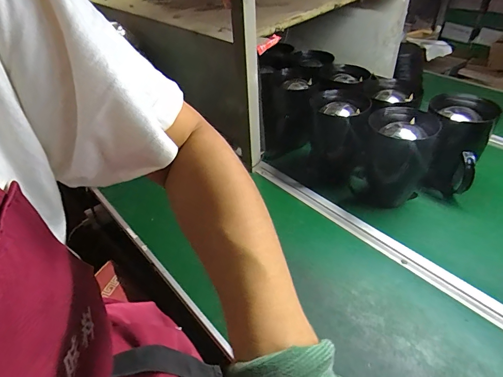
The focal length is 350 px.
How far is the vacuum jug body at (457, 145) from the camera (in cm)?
74.7
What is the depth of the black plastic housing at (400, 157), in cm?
72.9
